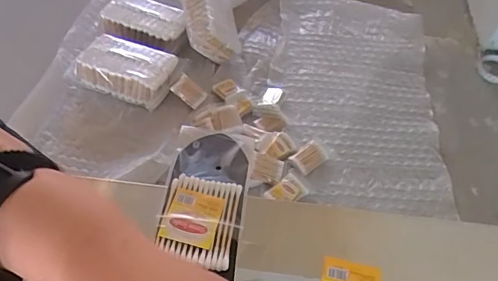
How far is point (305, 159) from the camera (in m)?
0.92
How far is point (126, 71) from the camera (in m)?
0.97
